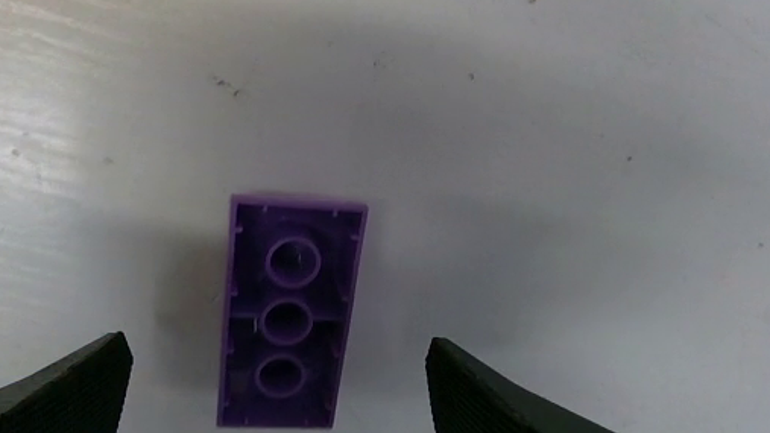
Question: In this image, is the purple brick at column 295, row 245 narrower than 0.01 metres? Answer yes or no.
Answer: no

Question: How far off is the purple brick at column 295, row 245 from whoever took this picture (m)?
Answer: Depth: 0.152 metres.

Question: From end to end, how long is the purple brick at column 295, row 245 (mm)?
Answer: 62 millimetres.

